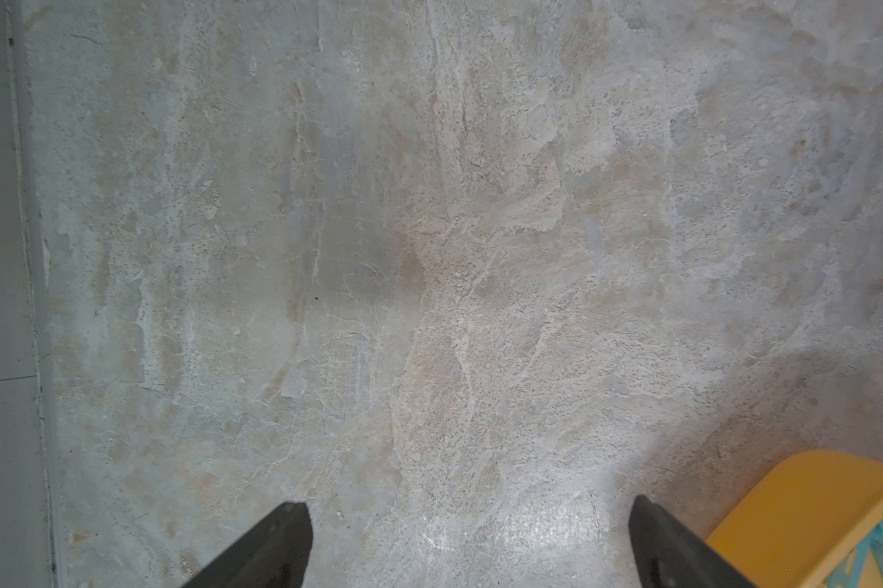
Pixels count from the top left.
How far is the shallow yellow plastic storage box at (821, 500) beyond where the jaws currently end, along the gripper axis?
Still 4.8 centimetres.
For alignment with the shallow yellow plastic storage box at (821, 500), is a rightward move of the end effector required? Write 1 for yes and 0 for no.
1
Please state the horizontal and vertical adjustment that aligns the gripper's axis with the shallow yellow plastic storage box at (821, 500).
Go 16.5 centimetres to the right and 6.1 centimetres down.
